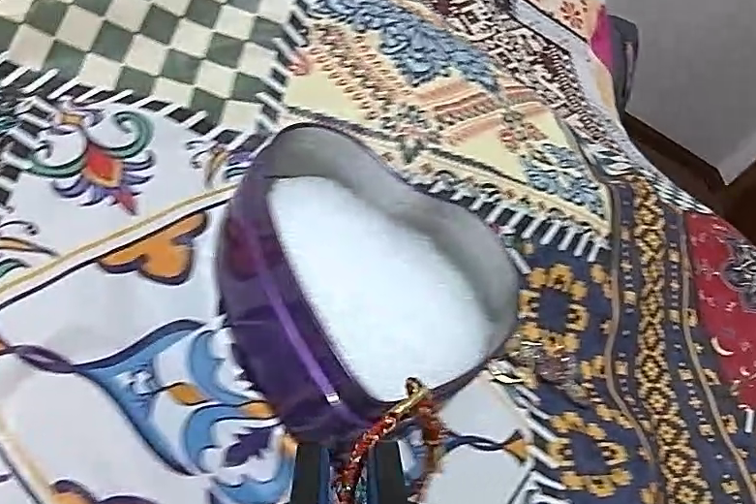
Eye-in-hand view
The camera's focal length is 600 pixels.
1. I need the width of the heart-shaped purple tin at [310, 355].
Around 0.083 m.
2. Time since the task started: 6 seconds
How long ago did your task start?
The task started 6 seconds ago.
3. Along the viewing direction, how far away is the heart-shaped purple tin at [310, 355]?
Around 0.148 m.
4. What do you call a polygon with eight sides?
An octagon
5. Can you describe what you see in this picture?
An open purple heart-shaped tin with a white inside sits on a colourful patchwork-patterned cloth, with a red and gold braided cord held near the gripper at the bottom.
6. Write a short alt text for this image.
A gripper holds a braided cord beside an open heart-shaped container on a patterned cloth.
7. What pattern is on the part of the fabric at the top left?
It has a green and cream checkered pattern.
